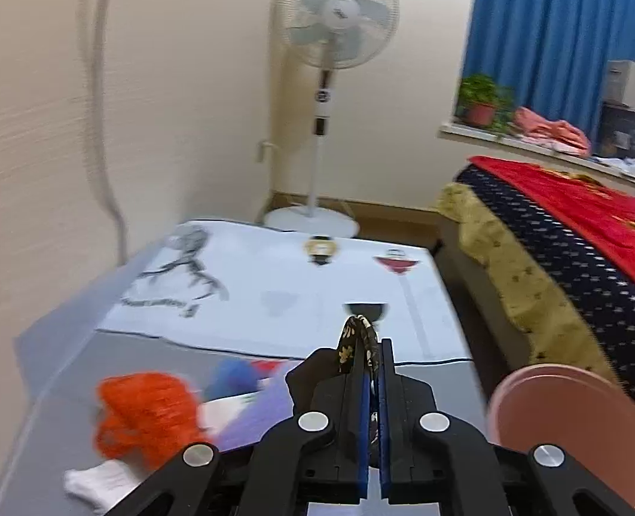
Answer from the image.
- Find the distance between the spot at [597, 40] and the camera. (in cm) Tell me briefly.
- About 165.4 cm from the camera.
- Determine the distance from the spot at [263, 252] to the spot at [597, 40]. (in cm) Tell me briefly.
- approx 267.5 cm
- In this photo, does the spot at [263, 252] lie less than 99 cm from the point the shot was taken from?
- yes
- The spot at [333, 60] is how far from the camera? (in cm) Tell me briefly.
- Roughly 123.0 cm.
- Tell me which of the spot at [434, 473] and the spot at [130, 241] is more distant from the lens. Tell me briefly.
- The spot at [130, 241] lies farther out.
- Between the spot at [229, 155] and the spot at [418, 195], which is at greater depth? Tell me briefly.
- The farther one is the spot at [418, 195].
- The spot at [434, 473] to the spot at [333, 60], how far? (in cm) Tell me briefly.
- Around 140.2 cm.
